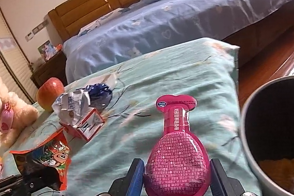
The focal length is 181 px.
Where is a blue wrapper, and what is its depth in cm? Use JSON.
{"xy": [100, 91], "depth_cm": 29.2}
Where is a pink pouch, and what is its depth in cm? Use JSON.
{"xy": [177, 159], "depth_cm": 11.2}
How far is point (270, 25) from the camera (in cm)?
97.1
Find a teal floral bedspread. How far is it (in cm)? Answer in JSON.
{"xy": [186, 79], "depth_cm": 27.7}
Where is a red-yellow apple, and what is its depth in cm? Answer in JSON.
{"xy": [50, 93], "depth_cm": 38.7}
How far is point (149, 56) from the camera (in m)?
0.412
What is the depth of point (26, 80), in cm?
149.1
